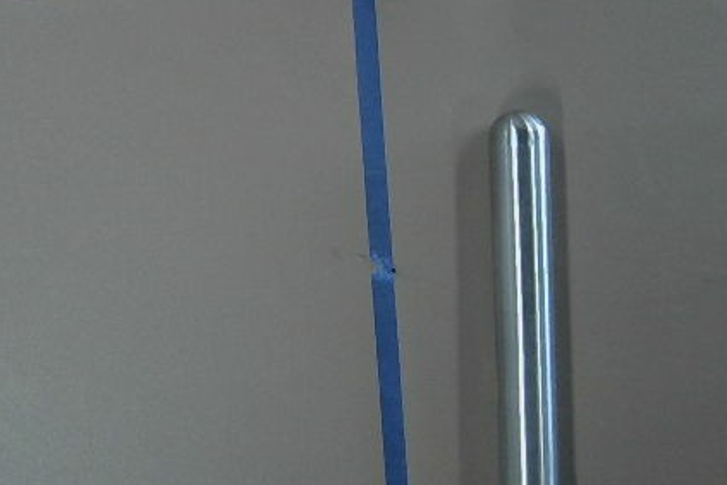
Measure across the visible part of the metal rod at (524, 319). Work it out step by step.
Actual size ≈ 2.3 cm
Endpoints: (497, 320), (552, 319)
Size in pixels = √((552 - 497)² + (320 - 319)²) = 55 px
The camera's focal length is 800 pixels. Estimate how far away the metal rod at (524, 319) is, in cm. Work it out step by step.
Distance from the camera = focal length · actual size / size in pixels = 800 · 2.3 / 55 = 33.5 cm
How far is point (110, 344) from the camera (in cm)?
35.3
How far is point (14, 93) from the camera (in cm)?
34.5
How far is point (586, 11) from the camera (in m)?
0.343
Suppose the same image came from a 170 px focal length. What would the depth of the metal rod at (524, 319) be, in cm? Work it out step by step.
Distance from the camera = focal length · actual size / size in pixels = 170 · 2.3 / 55 = 7.1 cm
